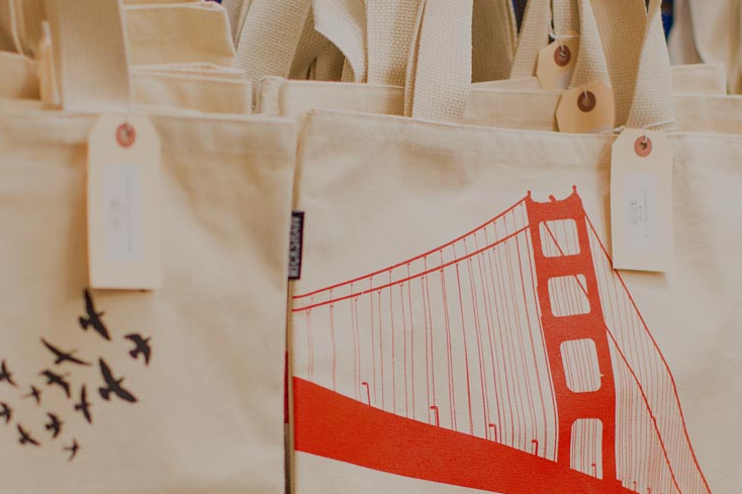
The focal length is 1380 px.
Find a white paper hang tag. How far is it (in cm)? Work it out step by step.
Location: (124, 204)
Opposite edges: (122, 115), (124, 287)
Size in the image = sqrt((124 - 122)^2 + (287 - 115)^2) = 172 px
Physical size: about 8.7 cm
Depth = focal length * physical size / size in the image = 1380 * 8.7 / 172 = 69.8 cm
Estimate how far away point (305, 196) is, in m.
0.772
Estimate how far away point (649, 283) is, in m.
0.863
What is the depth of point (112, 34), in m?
0.705
